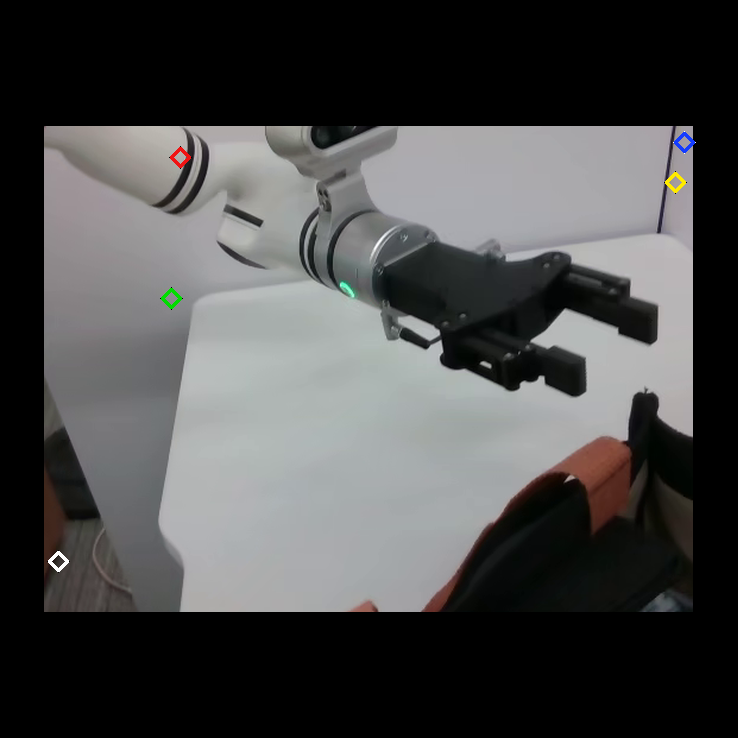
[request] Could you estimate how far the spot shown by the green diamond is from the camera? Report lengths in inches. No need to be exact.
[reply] Roughly 34 inches.
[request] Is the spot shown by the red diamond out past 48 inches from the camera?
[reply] No.
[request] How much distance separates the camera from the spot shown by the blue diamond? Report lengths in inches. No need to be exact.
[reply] That's 33 inches.
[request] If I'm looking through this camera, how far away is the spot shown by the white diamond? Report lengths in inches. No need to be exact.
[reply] It's 65 inches away.
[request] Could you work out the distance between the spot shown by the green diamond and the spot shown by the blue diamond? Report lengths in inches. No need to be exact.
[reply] approx 24 inches
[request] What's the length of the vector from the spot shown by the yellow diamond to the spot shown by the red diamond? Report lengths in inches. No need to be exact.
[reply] My estimate is 24 inches.
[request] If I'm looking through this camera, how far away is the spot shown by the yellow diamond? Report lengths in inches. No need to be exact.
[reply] About 34 inches.
